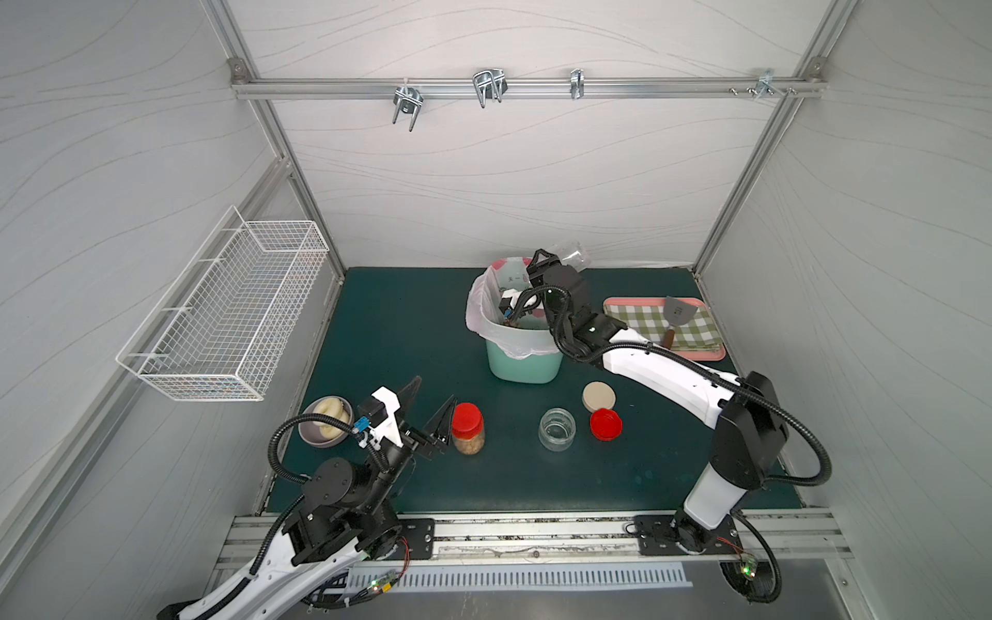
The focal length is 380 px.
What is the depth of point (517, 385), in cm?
96.7
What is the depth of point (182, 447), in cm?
65.6
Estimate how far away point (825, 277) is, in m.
0.79
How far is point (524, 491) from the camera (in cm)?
81.2
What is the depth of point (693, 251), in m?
1.24
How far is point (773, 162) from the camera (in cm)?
95.1
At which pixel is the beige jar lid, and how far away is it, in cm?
(598, 394), 94.2 cm
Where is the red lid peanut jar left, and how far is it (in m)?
(467, 428), 0.773 m
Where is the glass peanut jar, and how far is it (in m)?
(557, 427), 0.904 m
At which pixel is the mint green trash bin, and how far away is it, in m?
(544, 367), 0.933 m
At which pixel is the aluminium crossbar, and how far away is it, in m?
(725, 88), 0.813 m
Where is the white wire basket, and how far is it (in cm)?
(231, 323), 70.2 cm
